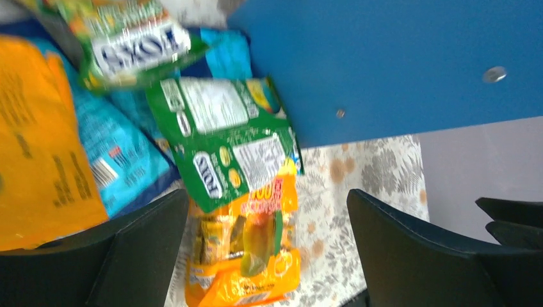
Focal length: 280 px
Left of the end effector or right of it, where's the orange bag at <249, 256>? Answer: left
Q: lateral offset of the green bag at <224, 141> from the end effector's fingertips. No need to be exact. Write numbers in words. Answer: left five centimetres
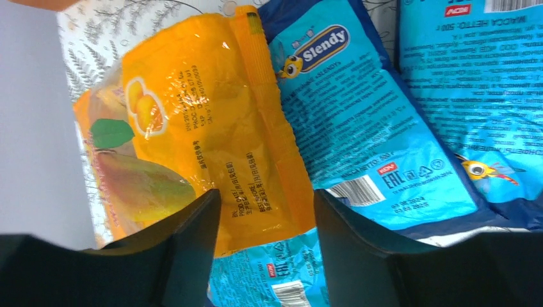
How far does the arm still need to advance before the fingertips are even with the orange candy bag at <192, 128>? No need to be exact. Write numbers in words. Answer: two centimetres
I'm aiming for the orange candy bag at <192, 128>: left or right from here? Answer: left
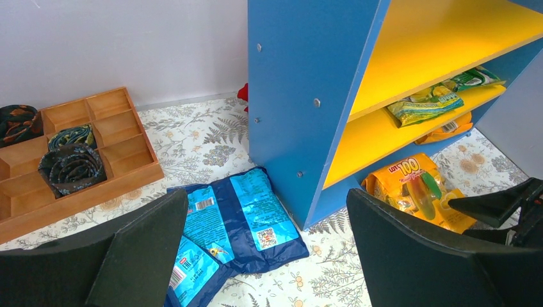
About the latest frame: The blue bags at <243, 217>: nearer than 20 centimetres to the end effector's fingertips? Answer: no
